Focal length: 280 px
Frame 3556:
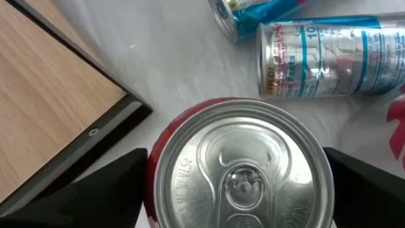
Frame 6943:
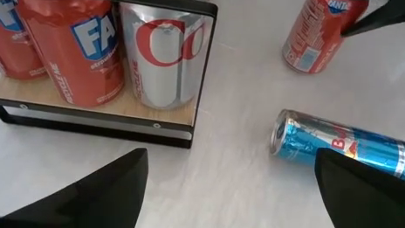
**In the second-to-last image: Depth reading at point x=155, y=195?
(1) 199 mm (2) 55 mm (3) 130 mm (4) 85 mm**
(4)

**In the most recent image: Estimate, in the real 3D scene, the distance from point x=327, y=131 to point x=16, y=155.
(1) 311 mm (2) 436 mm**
(1)

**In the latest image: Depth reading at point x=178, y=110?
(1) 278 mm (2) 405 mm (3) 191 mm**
(1)

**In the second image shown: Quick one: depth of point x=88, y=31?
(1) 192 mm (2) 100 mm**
(1)

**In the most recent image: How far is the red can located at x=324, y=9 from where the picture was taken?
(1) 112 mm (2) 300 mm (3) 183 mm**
(2)

